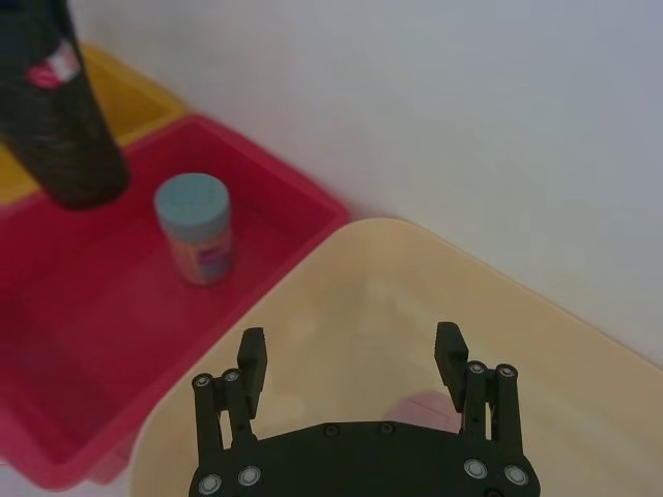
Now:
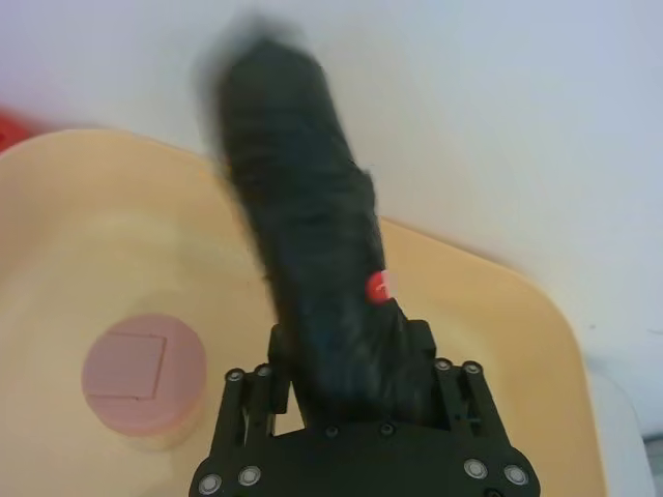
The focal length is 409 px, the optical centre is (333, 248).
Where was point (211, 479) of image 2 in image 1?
on the gripper
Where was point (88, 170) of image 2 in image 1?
[379, 250]
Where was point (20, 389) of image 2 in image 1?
[296, 411]
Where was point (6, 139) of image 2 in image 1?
[336, 216]
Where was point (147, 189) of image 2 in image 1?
[417, 274]
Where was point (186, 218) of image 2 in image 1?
[439, 305]
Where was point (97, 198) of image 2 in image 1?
[373, 270]
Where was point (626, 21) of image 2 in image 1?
out of view
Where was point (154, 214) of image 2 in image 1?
[412, 294]
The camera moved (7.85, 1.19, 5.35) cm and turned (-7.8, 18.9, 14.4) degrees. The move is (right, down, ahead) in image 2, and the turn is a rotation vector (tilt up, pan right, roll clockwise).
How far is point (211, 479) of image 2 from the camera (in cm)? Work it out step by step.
Match in image 1: it moves with the camera, so can't triangulate
Depth: about 9.9 cm
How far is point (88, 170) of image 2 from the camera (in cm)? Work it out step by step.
Match in image 1: (379, 250)
Lens distortion: small
Corrected for the turn = (379, 250) rotated by (7.8, -18.9, -14.4) degrees = (235, 199)
Shift in x = 235 - 88 = 147 px
Pixels from centre = 235 - 333 = -98 px
Depth = (focal length * move right - pixels from centre * move ahead) / shift = (409 * 7.85 - (-98) * 5.35) / 147 = (3210.65 - (-524.3)) / 147 = 3734.95 / 147 = 25.4 cm
